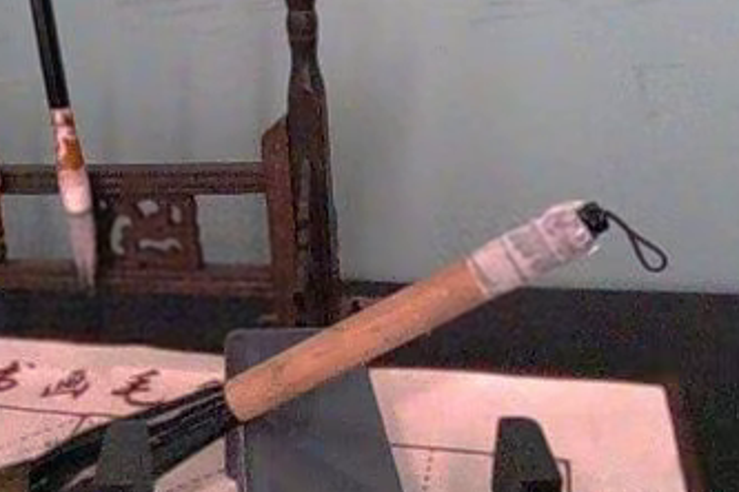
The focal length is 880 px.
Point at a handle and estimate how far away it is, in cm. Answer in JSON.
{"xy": [551, 238], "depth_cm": 22.4}
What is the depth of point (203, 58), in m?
0.472
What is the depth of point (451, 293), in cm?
23.3
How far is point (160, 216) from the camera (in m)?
0.372
